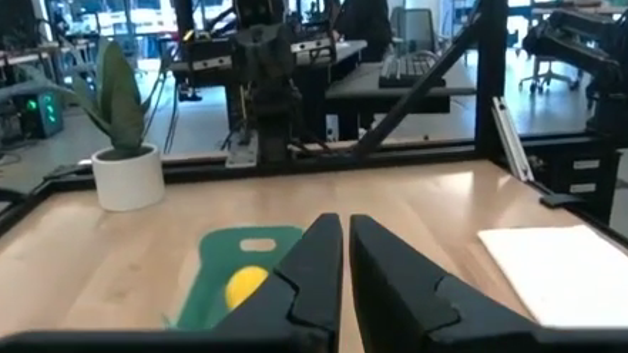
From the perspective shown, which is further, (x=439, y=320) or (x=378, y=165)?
(x=378, y=165)

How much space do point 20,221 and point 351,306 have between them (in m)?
0.490

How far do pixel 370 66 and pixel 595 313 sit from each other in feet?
3.887

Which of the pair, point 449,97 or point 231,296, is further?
point 449,97

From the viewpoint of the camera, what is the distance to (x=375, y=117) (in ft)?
3.582

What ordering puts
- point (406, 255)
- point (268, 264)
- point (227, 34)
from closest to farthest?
point (406, 255) < point (268, 264) < point (227, 34)

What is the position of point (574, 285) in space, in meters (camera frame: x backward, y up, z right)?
(-0.411, -0.096, 0.229)

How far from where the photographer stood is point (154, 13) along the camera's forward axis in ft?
13.950

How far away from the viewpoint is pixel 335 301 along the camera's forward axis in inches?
2.62

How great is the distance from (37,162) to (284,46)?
3479 millimetres

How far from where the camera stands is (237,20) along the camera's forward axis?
576 mm

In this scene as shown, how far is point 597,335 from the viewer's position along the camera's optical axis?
0.119 feet

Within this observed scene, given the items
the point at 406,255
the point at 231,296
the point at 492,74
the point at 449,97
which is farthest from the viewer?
the point at 449,97

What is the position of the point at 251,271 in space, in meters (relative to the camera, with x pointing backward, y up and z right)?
(-0.395, -0.080, -0.054)

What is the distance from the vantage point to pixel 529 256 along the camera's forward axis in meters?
0.466

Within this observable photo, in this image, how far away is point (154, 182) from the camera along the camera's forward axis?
2.180 ft

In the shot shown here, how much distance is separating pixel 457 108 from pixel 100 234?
797mm

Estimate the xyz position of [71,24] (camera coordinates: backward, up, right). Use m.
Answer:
(-4.274, 1.447, -2.311)

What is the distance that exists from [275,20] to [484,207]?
35.9 centimetres

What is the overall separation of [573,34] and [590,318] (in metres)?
0.640

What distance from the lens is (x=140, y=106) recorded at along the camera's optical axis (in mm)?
620

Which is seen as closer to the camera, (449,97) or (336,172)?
(336,172)

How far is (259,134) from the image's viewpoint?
75.4cm
